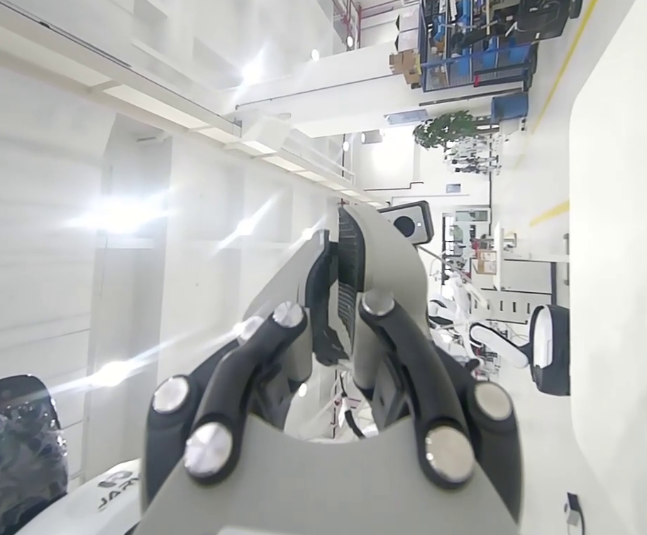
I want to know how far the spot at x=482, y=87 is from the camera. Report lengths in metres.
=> 4.25 meters.
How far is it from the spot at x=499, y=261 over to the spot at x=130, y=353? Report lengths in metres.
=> 5.05 meters.
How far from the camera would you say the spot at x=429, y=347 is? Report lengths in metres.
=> 0.08 meters.
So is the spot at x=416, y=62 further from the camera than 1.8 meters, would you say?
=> Yep.
